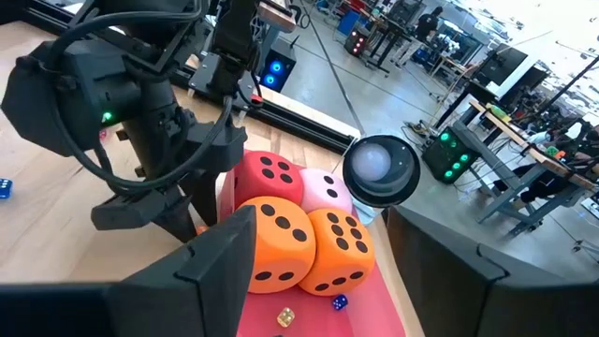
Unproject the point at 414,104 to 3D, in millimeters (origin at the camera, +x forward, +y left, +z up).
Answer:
(5015, -1928, 1049)

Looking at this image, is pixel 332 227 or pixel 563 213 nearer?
pixel 332 227

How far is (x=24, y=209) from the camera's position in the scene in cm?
28.9

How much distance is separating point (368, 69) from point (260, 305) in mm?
5435

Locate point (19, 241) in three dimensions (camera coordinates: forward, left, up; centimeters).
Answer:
(26.6, 24.5, -6.4)

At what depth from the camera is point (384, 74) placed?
547.2 cm

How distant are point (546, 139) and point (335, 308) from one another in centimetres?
327.1

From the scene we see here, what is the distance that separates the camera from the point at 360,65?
5258mm

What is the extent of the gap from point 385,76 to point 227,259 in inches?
227.75

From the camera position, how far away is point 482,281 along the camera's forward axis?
0.060 meters

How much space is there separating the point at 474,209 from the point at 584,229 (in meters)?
2.565

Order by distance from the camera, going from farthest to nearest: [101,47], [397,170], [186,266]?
[397,170]
[101,47]
[186,266]

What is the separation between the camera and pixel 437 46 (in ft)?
17.161

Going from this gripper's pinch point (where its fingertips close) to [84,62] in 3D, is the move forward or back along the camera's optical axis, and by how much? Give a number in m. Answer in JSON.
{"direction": "forward", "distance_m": 0.088}

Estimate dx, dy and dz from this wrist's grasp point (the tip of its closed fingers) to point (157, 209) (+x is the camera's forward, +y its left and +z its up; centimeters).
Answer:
(15.1, 13.0, -1.7)

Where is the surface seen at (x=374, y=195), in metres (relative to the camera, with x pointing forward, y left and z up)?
(0.465, -0.118, -0.042)

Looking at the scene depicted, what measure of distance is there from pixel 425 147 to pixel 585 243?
2531 millimetres

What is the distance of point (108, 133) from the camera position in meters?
0.417

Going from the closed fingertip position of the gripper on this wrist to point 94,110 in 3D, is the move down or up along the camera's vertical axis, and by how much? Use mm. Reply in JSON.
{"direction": "up", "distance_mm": 58}

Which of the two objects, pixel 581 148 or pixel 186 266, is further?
pixel 581 148

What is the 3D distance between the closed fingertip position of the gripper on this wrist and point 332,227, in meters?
0.253

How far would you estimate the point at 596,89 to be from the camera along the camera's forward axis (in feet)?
10.441

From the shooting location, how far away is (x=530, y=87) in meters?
3.407

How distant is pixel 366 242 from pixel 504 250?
3054 mm

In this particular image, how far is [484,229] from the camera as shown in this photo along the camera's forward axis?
9.469ft

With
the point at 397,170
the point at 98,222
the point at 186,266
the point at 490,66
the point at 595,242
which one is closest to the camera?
the point at 186,266

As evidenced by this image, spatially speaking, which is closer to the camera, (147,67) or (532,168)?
(147,67)
